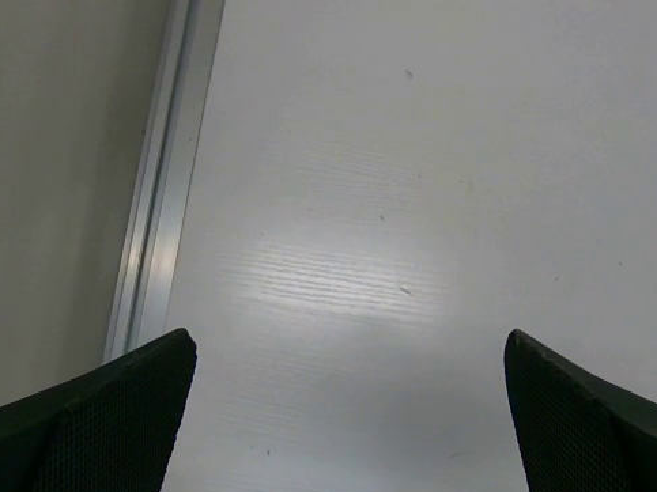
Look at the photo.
distance from the surface at [344, 237] to the surface at [162, 36] is roughly 22 cm
Along the camera's viewing axis, the surface at [344, 237] is 41 cm out.
From the lens, the surface at [57, 174] is about 43 cm away.
The range from the camera to the surface at [162, 36] is 45 cm.
Along the camera's viewing axis, the surface at [112, 329] is 42 cm out.
